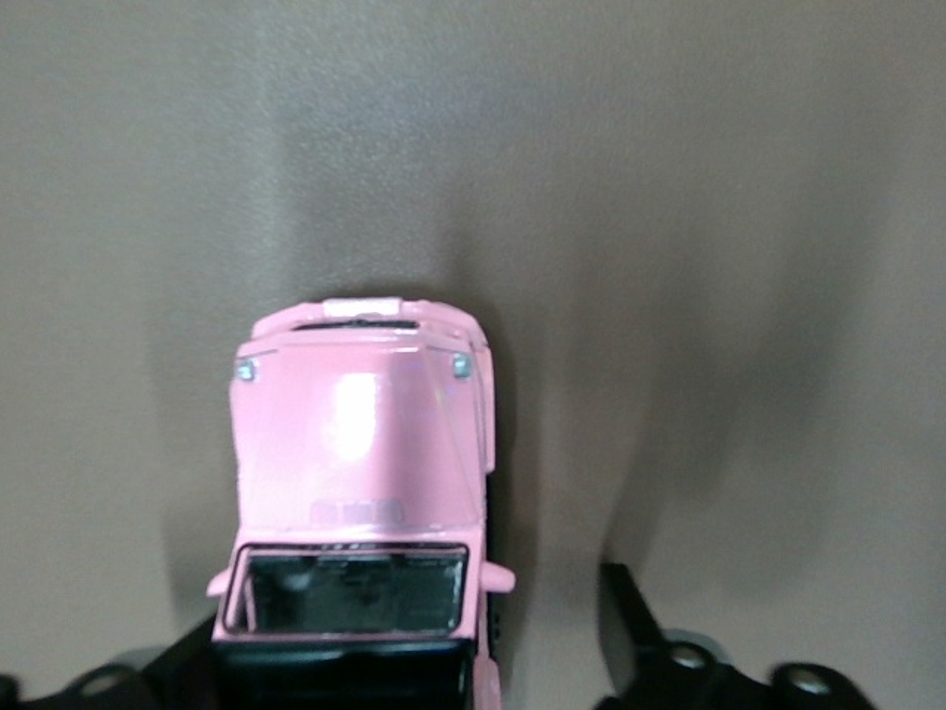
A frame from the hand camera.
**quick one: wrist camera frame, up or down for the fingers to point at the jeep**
up

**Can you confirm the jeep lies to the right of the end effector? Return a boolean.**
false

